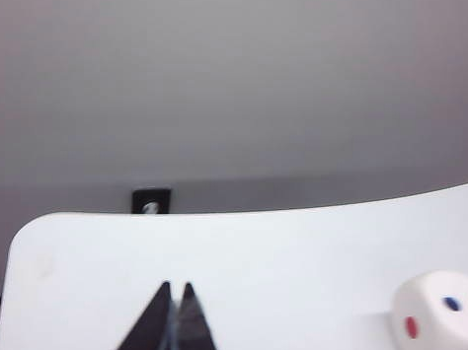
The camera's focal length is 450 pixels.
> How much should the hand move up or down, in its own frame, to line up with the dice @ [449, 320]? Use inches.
10.8 inches down
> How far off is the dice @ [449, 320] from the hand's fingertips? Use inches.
15.9 inches
